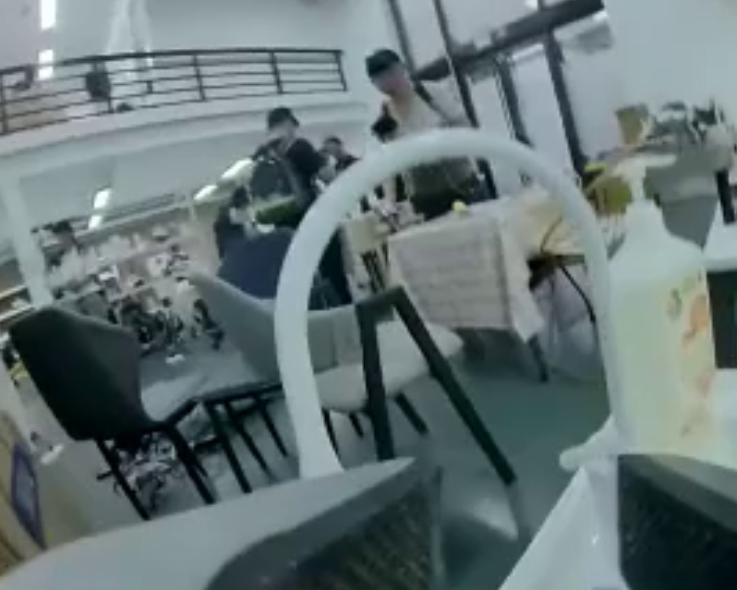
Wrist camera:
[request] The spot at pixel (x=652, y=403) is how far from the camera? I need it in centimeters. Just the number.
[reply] 30.9
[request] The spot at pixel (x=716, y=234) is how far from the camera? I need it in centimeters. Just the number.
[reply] 88.0
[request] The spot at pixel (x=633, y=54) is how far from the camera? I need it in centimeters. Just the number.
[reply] 335.5
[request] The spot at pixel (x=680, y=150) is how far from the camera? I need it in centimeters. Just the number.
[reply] 313.3
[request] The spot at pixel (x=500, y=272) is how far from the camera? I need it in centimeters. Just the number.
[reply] 134.7
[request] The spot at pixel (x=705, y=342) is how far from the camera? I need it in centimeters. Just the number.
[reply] 30.2
